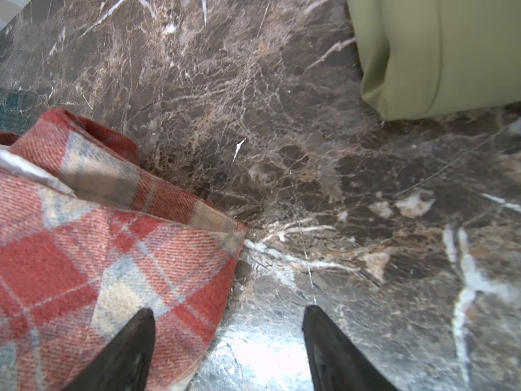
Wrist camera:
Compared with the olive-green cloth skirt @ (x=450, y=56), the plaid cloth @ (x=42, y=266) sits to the left in the photo.
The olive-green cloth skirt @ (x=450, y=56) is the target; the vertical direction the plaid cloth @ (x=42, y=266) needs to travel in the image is up.
